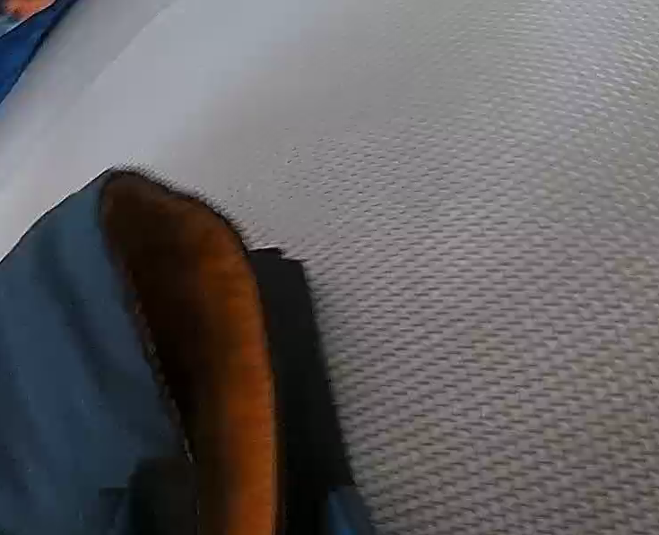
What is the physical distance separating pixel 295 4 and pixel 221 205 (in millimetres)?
94

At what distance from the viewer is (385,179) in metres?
0.153

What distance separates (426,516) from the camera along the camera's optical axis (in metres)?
0.112

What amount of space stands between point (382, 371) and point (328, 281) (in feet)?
0.102

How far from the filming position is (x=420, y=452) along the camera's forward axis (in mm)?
119

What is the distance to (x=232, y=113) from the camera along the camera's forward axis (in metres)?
0.207

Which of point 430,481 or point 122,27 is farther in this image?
point 122,27

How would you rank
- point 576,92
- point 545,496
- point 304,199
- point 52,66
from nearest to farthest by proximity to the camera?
point 545,496, point 576,92, point 304,199, point 52,66

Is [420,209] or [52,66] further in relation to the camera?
[52,66]

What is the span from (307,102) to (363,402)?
10.4 cm

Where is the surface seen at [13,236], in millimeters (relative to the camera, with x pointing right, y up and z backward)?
(-194, 26, -304)

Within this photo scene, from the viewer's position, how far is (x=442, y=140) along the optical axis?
0.147 meters

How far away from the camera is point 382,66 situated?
0.170m

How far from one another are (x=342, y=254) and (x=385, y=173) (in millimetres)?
26

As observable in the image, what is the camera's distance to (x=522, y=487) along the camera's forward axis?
10.4cm

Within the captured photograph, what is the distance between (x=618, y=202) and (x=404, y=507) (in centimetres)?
8.5

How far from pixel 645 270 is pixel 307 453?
90 mm

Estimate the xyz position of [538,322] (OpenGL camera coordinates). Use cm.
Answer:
(4.6, -1.0, -11.6)

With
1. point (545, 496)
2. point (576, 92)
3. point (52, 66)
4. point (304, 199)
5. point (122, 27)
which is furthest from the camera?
point (52, 66)

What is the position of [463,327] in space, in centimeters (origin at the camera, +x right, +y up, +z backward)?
(3.1, -1.3, -12.5)

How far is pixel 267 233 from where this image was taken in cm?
17.2

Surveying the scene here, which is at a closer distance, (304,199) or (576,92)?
(576,92)

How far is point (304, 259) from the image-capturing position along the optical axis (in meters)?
0.160
